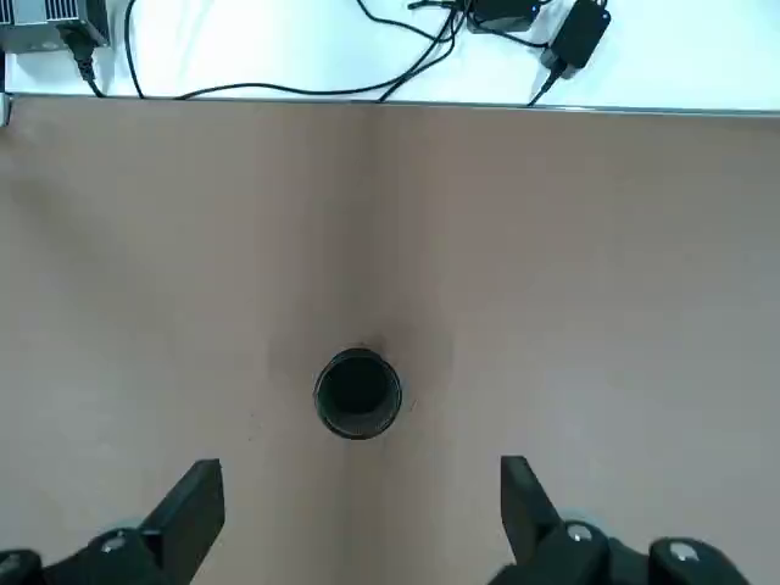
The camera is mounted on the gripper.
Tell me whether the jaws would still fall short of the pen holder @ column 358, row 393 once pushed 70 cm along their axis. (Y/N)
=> N
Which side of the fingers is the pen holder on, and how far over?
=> Left by 3.1 cm
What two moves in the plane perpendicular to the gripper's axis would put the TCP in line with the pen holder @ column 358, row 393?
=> Left by 3.1 cm and down by 10.6 cm
